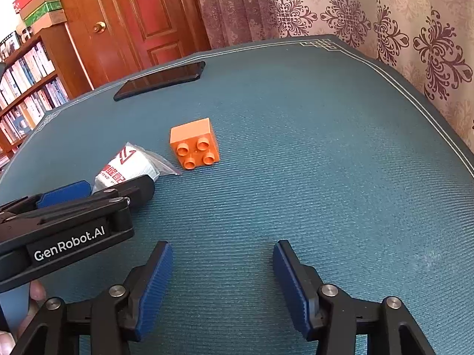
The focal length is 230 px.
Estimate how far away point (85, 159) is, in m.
0.25
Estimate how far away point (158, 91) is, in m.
0.33
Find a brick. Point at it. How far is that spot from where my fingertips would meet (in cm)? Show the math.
Where the fingertips would meet: at (222, 250), depth ≈ 12.9 cm
Brick: at (195, 149), depth ≈ 17.2 cm
Ahead = object depth − fingertip depth = 17.2 − 12.9 = 4.3 cm
Right of the fingertips ≈ -2.0 cm
Down from the fingertips ≈ -6.5 cm
Distance = √(ahead² + right² + down²) = √(4.3² + (-2.0)² + (-6.5)²) = 8.0 cm
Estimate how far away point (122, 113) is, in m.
0.31
